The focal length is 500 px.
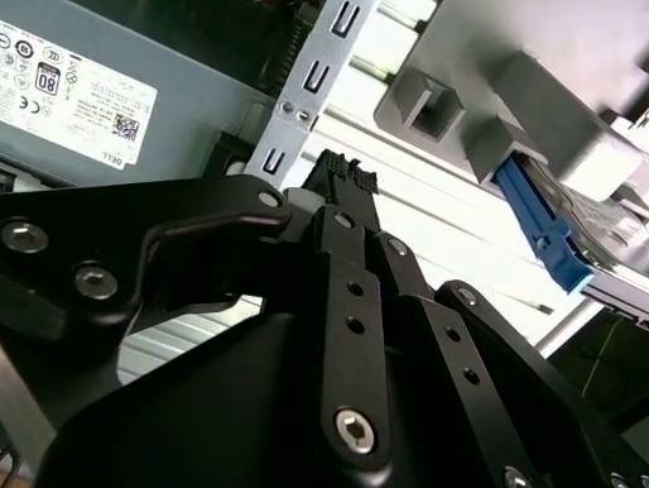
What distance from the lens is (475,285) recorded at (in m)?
0.453

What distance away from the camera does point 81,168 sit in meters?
0.214

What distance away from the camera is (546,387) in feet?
0.328

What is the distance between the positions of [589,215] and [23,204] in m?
0.290

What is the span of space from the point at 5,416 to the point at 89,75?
16.0 cm

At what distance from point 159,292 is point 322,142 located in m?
0.295

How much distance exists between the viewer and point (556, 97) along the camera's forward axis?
0.267 meters

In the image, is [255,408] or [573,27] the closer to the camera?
[255,408]

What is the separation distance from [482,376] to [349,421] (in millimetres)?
32

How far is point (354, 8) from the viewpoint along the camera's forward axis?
6.33 inches

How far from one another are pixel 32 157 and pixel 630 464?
231mm

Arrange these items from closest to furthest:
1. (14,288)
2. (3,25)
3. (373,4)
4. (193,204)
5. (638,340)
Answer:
(14,288) < (193,204) < (373,4) < (3,25) < (638,340)

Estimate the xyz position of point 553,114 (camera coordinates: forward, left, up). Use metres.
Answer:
(0.260, -0.120, 0.068)

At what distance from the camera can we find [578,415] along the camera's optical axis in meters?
0.094

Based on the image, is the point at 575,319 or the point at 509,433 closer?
the point at 509,433

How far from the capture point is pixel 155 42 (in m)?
0.184

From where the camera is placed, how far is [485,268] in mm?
442

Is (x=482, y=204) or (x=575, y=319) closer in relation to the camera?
(x=482, y=204)

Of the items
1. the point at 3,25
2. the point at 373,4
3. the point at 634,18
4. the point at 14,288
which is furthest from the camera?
the point at 634,18

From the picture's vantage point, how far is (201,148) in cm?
20.8

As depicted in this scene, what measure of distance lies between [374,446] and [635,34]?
0.357 m

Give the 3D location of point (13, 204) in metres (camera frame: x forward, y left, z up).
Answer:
(0.075, 0.048, 0.006)

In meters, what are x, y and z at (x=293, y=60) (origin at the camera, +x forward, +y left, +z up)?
(0.243, 0.015, 0.091)
